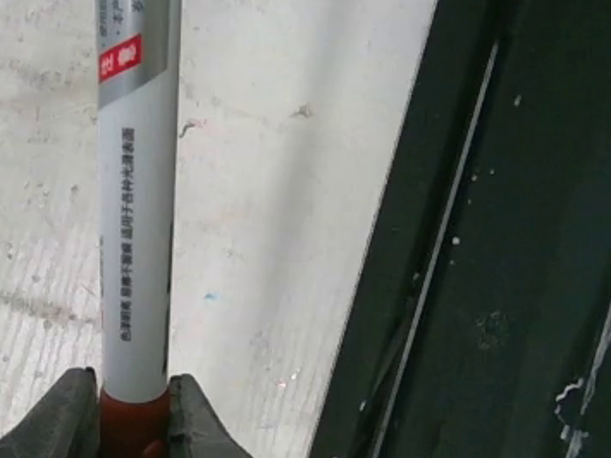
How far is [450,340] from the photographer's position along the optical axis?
0.290 meters

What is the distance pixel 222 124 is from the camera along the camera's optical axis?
286mm

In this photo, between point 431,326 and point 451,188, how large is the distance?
0.052 meters

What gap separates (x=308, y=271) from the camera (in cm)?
28.4

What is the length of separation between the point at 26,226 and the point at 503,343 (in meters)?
0.183

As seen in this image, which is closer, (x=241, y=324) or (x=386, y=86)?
(x=241, y=324)

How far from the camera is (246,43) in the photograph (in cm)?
29.1

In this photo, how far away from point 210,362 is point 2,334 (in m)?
0.079

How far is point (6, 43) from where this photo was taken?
10.92 inches

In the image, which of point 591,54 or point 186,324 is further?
point 591,54

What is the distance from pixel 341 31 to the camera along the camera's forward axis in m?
0.298

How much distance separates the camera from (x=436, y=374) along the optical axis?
28.7cm

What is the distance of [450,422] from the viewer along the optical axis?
0.285m

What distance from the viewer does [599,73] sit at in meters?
0.309

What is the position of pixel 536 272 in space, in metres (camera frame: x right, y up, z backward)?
(0.083, -0.017, -0.296)

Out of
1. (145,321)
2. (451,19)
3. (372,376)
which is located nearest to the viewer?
(145,321)

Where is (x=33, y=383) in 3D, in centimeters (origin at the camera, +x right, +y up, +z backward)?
(-10.1, -5.7, -26.2)

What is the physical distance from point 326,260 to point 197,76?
8.5cm

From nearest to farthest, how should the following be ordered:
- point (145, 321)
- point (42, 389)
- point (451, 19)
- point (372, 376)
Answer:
point (145, 321) < point (42, 389) < point (372, 376) < point (451, 19)

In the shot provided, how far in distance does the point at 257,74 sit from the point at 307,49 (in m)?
0.021

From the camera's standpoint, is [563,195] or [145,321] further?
[563,195]

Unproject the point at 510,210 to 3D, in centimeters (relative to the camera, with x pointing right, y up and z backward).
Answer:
(7.4, 0.6, -29.8)

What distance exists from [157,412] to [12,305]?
0.179 metres
